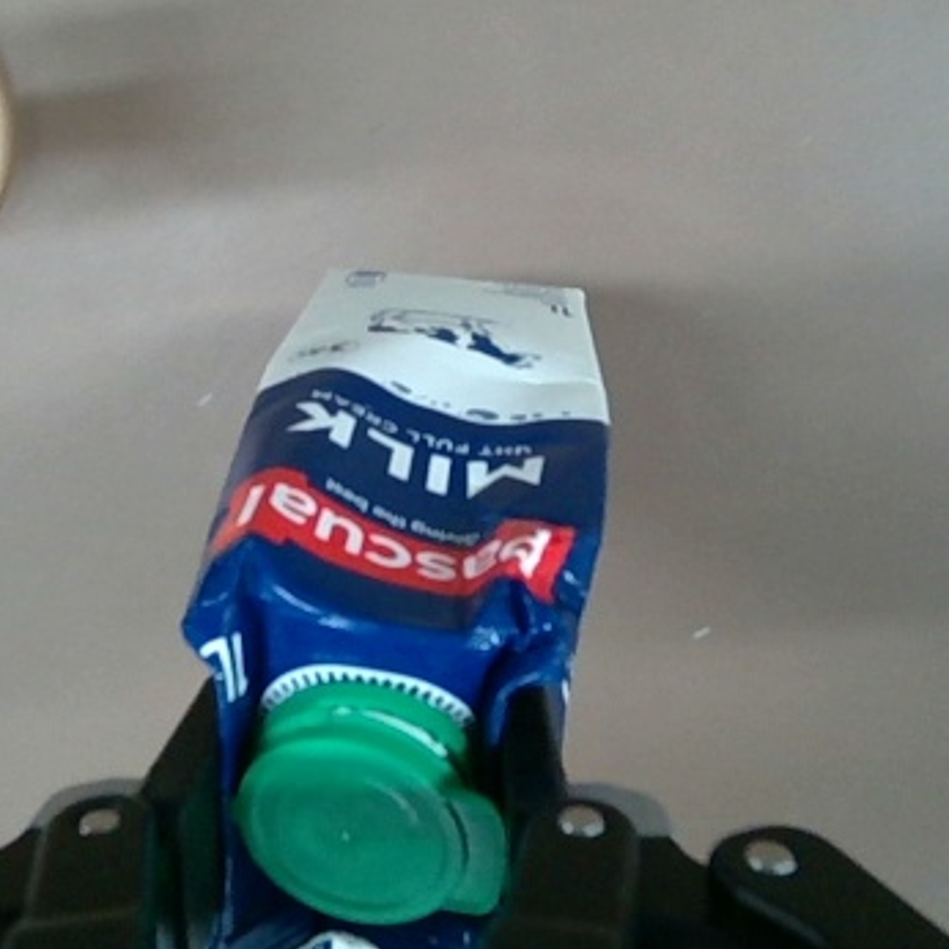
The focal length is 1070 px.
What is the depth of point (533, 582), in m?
0.151
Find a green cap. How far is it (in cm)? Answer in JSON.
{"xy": [357, 815], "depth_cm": 13.4}
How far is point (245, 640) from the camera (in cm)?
14.1
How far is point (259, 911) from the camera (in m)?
0.146
